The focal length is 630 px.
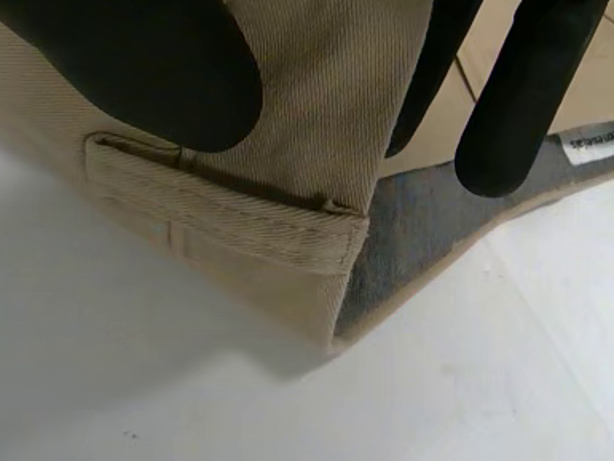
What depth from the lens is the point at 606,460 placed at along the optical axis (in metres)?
0.22

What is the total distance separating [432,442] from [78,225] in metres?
0.12

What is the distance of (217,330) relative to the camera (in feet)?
0.57

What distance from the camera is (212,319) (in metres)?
0.17

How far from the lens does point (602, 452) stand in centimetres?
22.0

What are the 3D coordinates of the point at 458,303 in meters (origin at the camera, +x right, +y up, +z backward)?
(0.050, -0.024, -0.212)

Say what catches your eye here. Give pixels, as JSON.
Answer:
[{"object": "waistband", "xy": [316, 37]}]

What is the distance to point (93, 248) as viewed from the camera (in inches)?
6.51

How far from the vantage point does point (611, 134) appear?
0.29 m

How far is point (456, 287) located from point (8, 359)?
138mm

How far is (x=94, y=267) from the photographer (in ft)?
0.54

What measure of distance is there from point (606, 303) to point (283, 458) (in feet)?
0.49

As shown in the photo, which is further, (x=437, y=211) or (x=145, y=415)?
(x=437, y=211)

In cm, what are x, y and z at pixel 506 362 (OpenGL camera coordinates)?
(6.6, -4.3, -21.3)

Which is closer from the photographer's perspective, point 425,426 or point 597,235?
point 425,426

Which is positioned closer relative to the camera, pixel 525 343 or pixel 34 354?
pixel 34 354

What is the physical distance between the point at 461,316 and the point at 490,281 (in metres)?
0.02

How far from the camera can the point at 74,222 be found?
165mm
